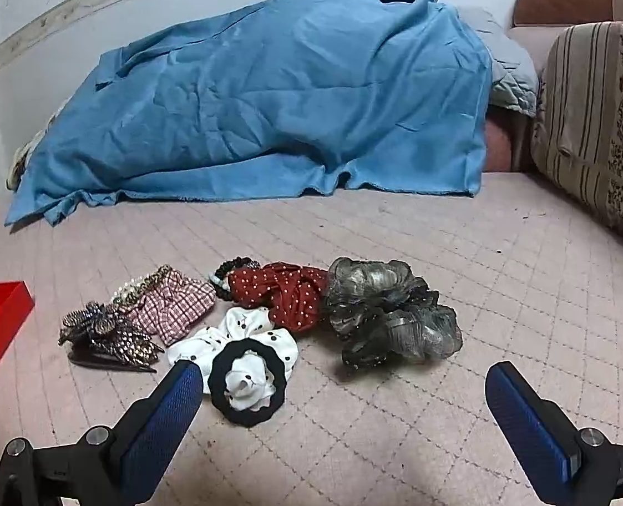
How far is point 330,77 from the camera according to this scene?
0.49 metres

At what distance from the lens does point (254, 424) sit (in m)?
0.20

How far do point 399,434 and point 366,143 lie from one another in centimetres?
48.4

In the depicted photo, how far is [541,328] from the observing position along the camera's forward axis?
0.784ft

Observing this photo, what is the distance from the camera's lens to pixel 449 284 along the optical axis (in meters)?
0.30

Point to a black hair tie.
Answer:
[249,383]

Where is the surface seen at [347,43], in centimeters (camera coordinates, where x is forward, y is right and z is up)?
(48.1, 5.0, 34.4)

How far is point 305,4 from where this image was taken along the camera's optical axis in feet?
1.83

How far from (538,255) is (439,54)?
15.13 inches

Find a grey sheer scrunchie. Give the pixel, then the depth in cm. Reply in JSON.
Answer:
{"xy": [387, 317], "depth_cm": 19.9}

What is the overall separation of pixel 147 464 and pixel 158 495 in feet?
0.43

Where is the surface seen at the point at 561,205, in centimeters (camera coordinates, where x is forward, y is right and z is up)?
(45.5, 41.4, 8.5)

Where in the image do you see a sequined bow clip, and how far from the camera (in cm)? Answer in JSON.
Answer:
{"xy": [110, 339], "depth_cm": 22.8}

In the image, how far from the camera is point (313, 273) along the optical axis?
0.903ft

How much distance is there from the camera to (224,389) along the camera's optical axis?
18.4 centimetres

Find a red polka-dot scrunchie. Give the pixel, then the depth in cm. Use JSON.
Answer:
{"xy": [290, 297], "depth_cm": 24.2}

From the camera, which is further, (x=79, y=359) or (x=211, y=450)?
(x=79, y=359)

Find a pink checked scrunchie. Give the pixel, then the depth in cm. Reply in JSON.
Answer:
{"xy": [179, 305], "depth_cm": 27.2}

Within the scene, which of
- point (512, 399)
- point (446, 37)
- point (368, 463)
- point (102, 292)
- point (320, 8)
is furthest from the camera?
point (320, 8)

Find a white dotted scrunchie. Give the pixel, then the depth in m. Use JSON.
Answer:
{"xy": [245, 323], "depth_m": 0.244}

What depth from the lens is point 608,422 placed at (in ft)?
0.48

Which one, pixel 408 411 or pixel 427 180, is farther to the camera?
pixel 427 180

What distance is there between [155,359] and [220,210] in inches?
11.08
